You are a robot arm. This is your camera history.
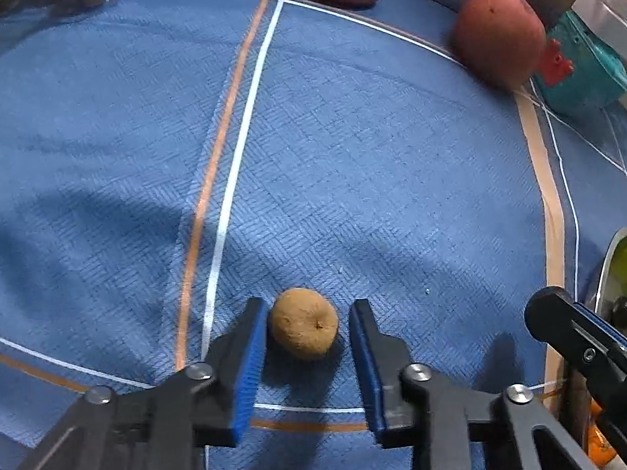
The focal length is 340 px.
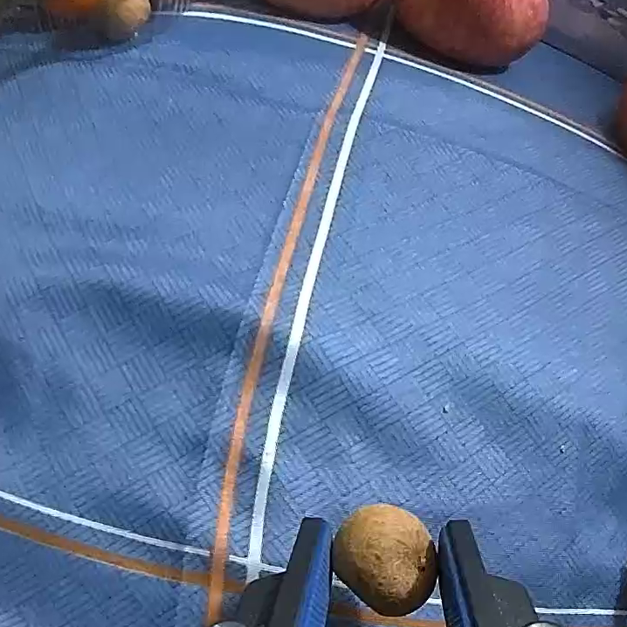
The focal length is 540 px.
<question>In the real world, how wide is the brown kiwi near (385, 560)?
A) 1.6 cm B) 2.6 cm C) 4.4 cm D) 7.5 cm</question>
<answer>B</answer>
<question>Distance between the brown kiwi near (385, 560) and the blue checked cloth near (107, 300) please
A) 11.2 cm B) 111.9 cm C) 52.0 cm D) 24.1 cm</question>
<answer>A</answer>
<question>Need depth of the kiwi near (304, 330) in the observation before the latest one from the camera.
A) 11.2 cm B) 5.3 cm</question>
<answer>A</answer>
